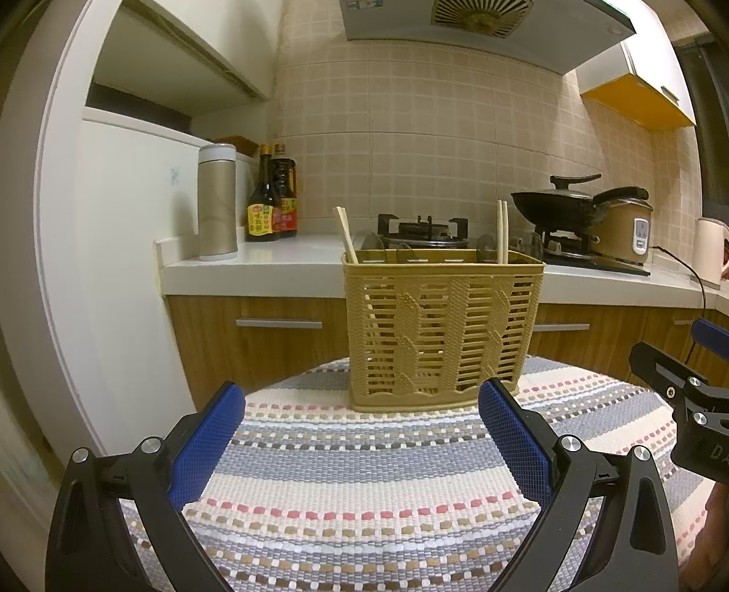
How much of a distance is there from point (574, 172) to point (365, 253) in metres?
1.10

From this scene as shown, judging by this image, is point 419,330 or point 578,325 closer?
point 419,330

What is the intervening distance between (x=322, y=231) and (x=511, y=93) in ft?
2.92

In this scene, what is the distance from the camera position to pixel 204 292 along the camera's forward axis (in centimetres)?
42.2

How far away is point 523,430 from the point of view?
0.07 meters

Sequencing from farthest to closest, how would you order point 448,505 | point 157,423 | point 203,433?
point 157,423
point 448,505
point 203,433

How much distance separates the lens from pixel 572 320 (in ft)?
1.39

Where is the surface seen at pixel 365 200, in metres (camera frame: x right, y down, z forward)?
(0.005, -0.319, 0.943)

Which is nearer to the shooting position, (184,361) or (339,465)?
(339,465)

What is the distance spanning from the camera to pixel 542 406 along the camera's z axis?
0.25 meters

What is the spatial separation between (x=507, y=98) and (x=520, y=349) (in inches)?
40.27

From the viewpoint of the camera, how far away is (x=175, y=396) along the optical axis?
44.7cm

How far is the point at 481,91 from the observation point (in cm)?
80.3

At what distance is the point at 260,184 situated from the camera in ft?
2.32

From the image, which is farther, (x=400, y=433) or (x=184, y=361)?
(x=184, y=361)

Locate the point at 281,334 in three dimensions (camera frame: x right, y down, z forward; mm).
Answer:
(-130, 60, 445)

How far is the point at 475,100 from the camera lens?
2.679 feet

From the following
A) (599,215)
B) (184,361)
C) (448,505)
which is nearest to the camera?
(448,505)

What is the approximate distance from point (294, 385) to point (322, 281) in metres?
0.16

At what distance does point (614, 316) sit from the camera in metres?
0.42

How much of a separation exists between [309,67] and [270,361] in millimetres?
992

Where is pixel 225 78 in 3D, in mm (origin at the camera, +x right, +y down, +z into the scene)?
(-396, -630, 597)

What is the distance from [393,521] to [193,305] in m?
0.44
